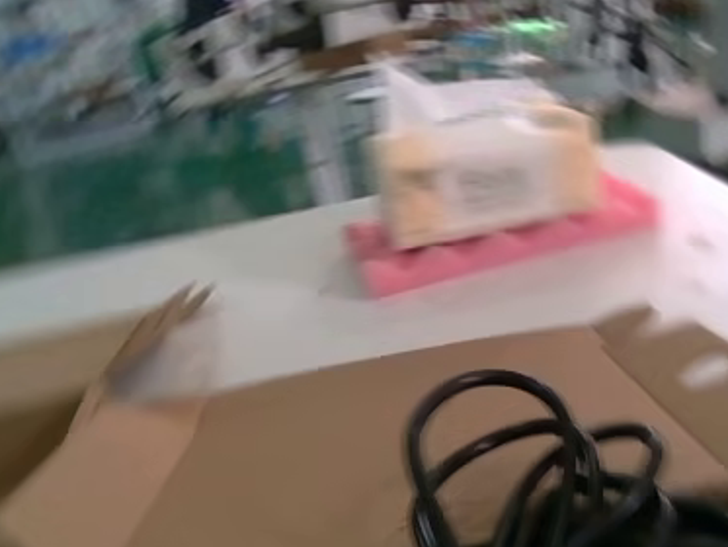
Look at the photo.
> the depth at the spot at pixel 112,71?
595.8 centimeters
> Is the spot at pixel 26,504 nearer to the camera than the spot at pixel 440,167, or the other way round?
the spot at pixel 26,504
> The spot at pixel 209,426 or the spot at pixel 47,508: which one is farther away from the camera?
the spot at pixel 209,426
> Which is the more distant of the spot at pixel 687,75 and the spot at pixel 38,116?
the spot at pixel 38,116
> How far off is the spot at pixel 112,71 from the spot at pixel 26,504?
610.4 centimeters
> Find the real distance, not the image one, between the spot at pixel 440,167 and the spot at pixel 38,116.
598.2 centimeters
